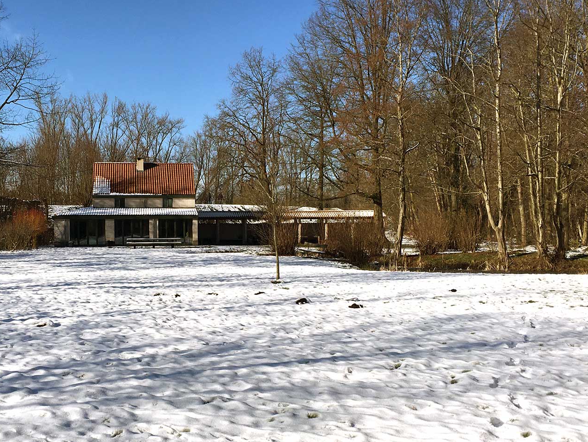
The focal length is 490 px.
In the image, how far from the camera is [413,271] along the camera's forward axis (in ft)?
60.3

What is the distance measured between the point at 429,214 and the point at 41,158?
3933 cm

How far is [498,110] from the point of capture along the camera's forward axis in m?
20.6

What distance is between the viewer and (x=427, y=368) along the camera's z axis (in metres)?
5.54

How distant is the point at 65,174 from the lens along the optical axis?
50.1 m

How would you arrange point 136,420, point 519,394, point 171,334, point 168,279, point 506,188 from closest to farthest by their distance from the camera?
1. point 136,420
2. point 519,394
3. point 171,334
4. point 168,279
5. point 506,188

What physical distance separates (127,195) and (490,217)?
27.6m

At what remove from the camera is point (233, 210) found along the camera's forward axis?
3910 cm

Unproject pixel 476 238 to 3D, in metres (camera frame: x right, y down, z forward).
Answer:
(9.78, 1.06, 28.16)

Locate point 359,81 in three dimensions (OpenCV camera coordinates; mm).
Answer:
(3753, -8248, 30914)

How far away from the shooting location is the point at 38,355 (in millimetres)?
5365

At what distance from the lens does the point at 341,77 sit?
105 feet

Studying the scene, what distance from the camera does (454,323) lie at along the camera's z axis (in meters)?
8.07

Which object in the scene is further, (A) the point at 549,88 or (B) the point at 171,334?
(A) the point at 549,88

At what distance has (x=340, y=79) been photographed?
32.3 meters

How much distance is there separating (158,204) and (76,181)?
1599 cm

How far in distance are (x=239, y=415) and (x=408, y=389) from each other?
5.82 ft

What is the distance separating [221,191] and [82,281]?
137 feet

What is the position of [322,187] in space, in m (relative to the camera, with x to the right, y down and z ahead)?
(1.98, -2.40, 36.73)

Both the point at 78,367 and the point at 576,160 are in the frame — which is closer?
the point at 78,367

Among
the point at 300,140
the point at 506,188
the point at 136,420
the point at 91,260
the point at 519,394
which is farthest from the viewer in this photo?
the point at 300,140

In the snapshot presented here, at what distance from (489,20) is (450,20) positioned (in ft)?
18.1

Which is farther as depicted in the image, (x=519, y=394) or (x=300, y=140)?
(x=300, y=140)
